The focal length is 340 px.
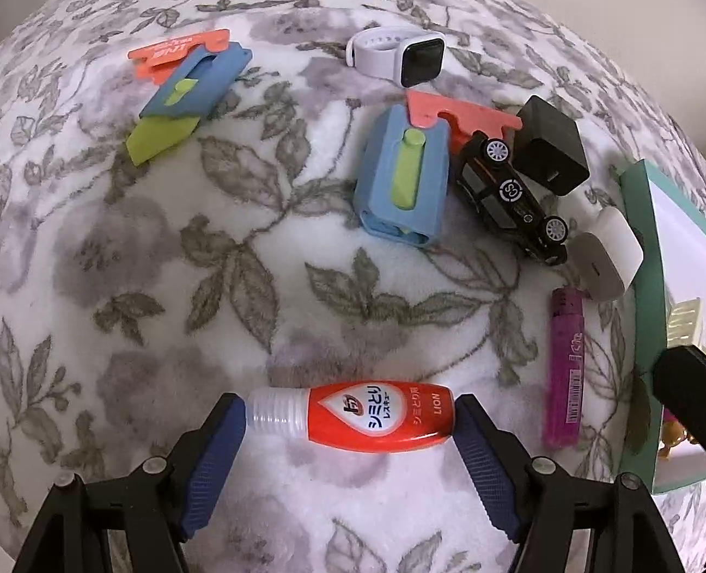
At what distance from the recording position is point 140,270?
127mm

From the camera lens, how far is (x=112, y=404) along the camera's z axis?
0.110 meters

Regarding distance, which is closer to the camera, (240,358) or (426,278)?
(240,358)

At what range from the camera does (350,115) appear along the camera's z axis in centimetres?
16.4

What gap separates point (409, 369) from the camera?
0.133 metres

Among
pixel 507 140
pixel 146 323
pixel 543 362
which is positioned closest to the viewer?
pixel 146 323

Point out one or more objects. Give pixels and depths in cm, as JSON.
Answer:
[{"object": "white charger", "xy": [606, 254], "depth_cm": 13.7}, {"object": "purple lighter", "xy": [565, 368], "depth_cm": 13.5}, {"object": "white watch", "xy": [402, 55], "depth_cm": 15.2}, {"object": "blanket", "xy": [140, 276], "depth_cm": 12.6}, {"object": "red bottle", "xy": [364, 417], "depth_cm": 10.5}, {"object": "black charger", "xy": [552, 148], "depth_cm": 14.6}]

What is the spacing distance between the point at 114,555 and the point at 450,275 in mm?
212

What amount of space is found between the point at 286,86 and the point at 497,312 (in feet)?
0.539

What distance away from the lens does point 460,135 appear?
5.98 inches

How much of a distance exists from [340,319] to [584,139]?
0.231 m

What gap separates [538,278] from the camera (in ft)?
0.507

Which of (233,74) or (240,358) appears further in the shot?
(233,74)

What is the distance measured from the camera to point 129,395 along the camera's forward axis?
0.369ft

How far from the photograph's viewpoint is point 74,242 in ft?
0.409

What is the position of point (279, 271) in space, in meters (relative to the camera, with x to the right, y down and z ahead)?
(-0.030, -0.006, 0.136)

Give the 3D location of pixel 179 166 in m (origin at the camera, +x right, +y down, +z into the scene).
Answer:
(-0.085, -0.061, 0.143)

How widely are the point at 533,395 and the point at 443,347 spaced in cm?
5.5
